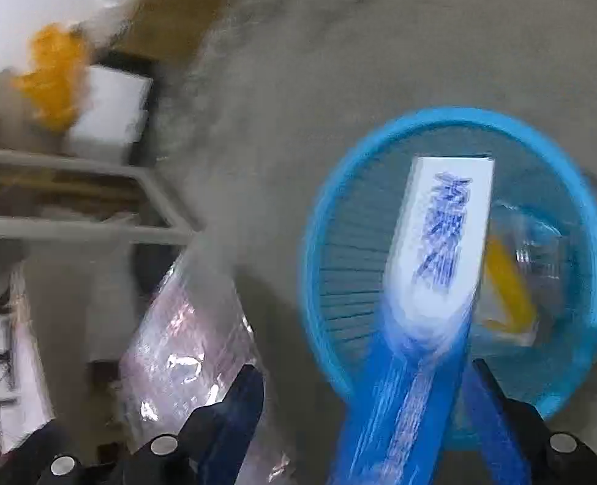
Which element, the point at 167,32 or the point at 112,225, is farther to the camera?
the point at 167,32

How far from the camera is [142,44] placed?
3.323 ft

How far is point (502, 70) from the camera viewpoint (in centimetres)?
40.9

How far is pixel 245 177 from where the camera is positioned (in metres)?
0.826

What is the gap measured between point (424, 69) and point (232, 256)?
55.4cm

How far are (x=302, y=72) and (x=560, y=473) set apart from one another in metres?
0.768

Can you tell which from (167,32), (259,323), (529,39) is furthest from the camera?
(167,32)

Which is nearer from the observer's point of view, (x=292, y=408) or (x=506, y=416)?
(x=506, y=416)

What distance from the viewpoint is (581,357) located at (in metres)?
0.151

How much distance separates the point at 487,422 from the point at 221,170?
2.916ft

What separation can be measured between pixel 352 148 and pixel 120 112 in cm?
112.0

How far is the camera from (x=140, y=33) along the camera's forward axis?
982 millimetres

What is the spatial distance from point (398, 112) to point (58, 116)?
138.0 cm

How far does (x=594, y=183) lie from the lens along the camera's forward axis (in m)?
0.319

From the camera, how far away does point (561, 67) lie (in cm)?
34.7

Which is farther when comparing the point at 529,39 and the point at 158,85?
the point at 158,85

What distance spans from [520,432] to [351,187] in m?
0.265

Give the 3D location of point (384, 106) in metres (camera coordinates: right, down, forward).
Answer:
(0.128, -0.215, 0.555)

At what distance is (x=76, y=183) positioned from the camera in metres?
1.291

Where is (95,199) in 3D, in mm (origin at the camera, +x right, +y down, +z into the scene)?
(-779, -174, 1287)

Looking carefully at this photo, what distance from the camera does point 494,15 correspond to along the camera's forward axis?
41.5 cm

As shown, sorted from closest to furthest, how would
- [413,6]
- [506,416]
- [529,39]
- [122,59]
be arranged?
[506,416], [529,39], [413,6], [122,59]

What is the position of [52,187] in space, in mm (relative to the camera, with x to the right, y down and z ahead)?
(-947, -226, 1206)
